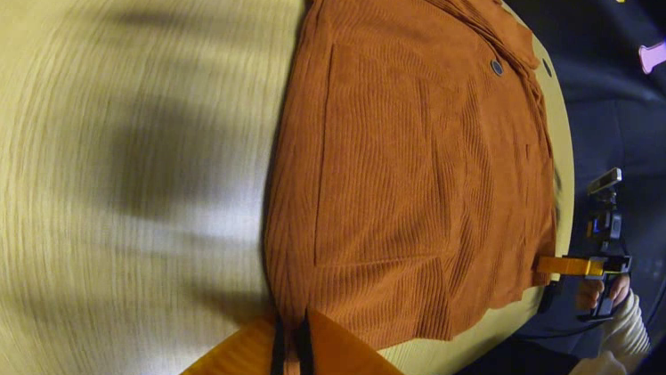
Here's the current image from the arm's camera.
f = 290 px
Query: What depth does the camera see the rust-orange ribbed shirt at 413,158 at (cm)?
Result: Around 18.3 cm.
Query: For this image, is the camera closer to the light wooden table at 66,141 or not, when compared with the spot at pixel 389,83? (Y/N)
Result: Y
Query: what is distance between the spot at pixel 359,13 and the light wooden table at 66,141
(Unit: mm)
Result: About 195 mm, straight-line.
